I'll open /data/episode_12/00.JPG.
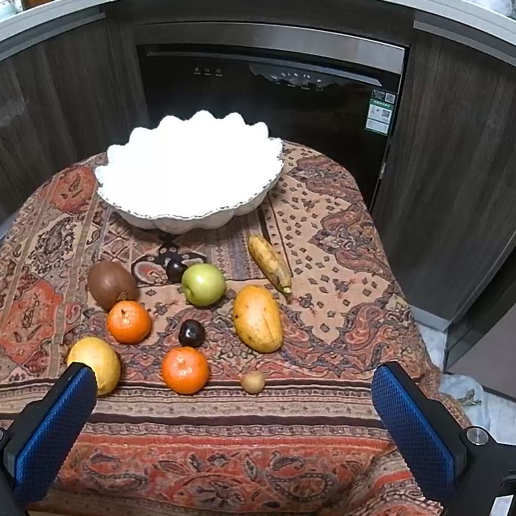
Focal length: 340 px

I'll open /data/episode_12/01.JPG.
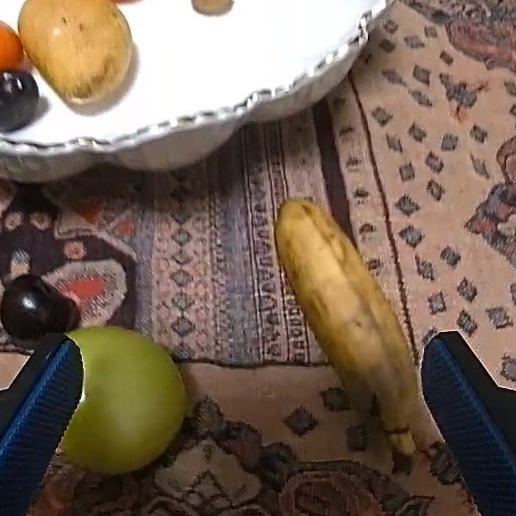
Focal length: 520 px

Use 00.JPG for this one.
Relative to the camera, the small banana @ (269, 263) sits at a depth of 0.387 meters.
